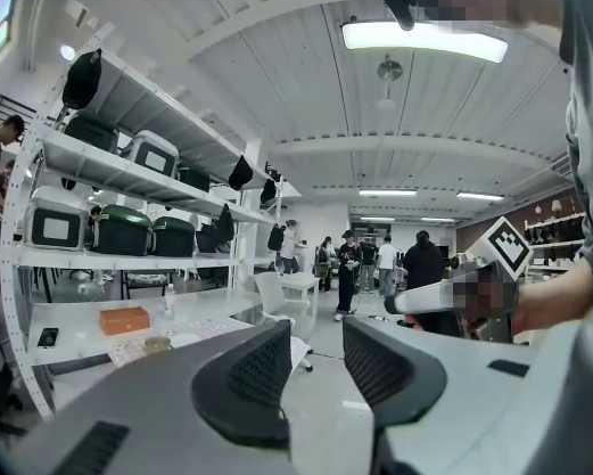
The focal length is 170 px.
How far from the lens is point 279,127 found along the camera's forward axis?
90.63 inches

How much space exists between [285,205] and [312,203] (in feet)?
2.686

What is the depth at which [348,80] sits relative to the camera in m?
1.347

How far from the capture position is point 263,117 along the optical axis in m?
2.110

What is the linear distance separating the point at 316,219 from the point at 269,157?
90.30 inches

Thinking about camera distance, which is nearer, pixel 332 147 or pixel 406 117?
pixel 406 117

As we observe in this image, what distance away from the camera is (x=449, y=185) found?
3.007 metres

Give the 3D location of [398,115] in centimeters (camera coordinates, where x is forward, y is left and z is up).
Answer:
(166.6, -127.2, 156.2)

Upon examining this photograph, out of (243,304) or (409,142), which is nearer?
(243,304)

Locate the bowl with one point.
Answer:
(157,344)

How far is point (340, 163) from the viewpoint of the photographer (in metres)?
3.112

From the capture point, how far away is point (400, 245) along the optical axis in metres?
4.509

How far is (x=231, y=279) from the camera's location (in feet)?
7.017

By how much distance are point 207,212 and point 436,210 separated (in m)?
5.633

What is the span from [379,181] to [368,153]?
1.241 metres

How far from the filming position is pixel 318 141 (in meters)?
2.472

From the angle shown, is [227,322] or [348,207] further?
[348,207]

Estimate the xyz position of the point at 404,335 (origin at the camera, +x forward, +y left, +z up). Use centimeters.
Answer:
(7.0, -5.3, -5.0)
